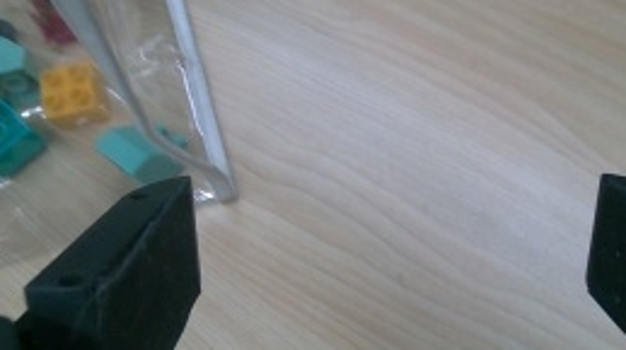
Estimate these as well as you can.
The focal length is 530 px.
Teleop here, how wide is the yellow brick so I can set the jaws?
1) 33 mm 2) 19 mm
1)
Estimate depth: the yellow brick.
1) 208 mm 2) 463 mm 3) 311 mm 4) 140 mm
3)
